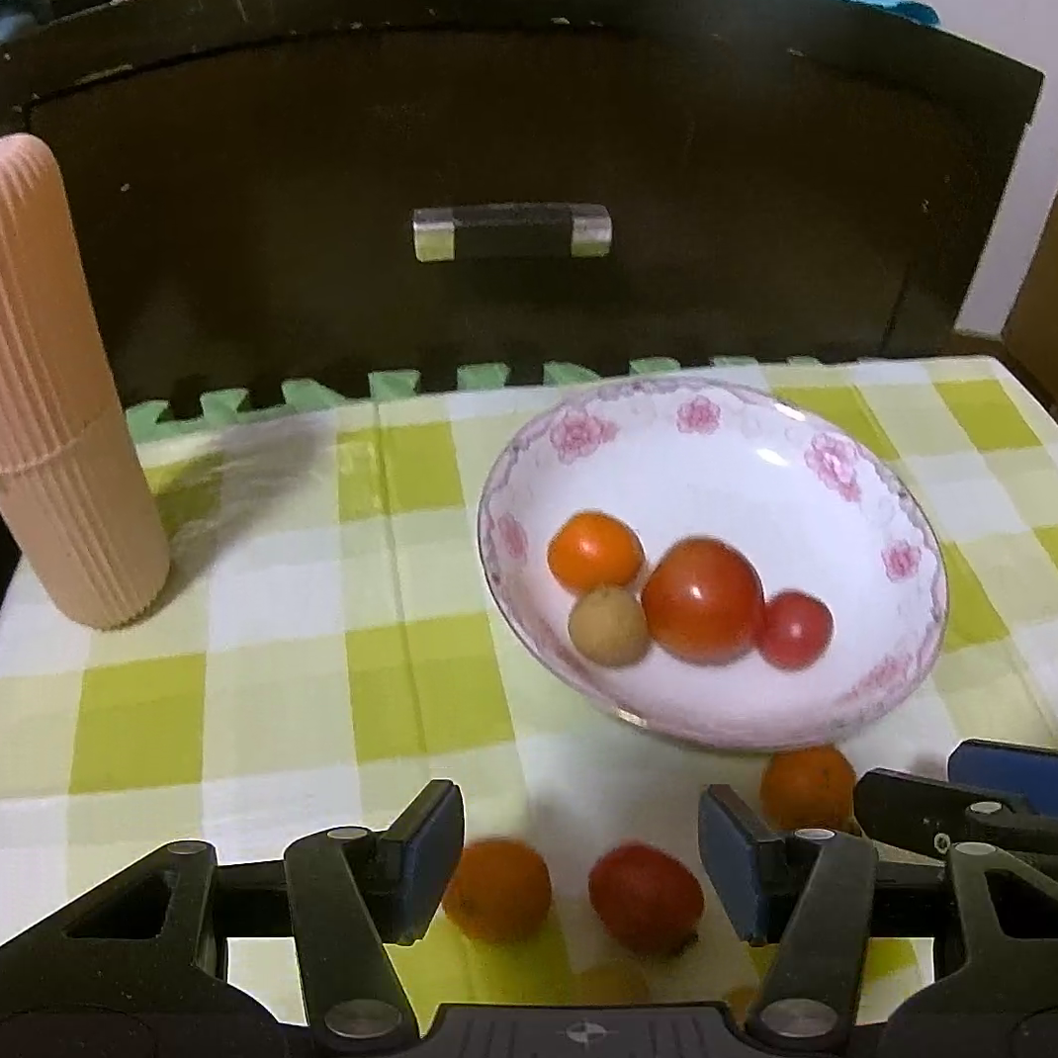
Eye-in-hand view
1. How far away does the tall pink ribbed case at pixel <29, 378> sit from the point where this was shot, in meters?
0.163 m
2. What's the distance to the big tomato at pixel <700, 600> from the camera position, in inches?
9.7 in
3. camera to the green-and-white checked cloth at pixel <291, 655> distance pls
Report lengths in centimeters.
26.3 cm
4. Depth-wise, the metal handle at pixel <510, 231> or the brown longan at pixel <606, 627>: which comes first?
the brown longan
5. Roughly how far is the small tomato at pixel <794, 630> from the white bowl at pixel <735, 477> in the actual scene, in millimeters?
98 mm
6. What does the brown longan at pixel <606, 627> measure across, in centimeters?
2.6 cm
